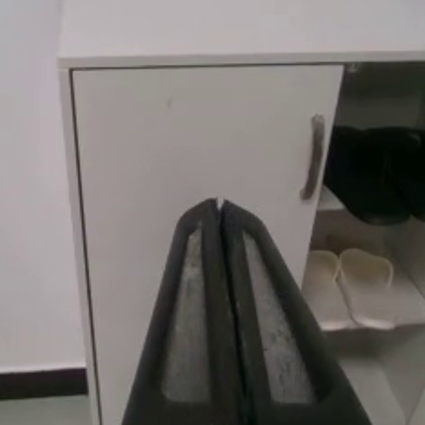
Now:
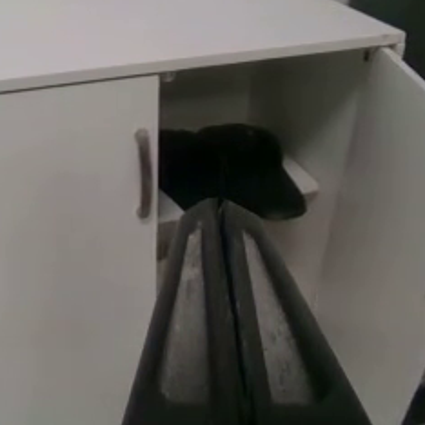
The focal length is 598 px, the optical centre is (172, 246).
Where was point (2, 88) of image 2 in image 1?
[204, 62]
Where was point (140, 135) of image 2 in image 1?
[317, 120]
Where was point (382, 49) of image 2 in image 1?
out of view
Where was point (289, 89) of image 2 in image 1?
out of view
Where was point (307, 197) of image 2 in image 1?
out of view
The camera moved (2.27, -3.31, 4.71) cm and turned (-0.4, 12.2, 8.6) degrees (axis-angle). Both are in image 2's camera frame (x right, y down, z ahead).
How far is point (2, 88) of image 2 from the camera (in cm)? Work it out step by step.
Match in image 1: (204, 62)
Lens distortion: small
With the camera's turn undone = (204, 62) rotated by (0.4, -12.2, -8.6) degrees = (47, 61)
Disparity in x = 47 - 2 = 45 px
Pixels from centre = 47 - 172 = -125 px
Depth = (focal length * move right - pixels from centre * move ahead) / disparity = (598 * 2.27 - (-125) * 4.71) / 45 = (1357.46 - (-588.75)) / 45 = 1946.21 / 45 = 43.2 cm
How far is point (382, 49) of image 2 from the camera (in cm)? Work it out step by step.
Match in image 1: out of view, so can't triangulate
Depth by eye ≈ 56.2 cm
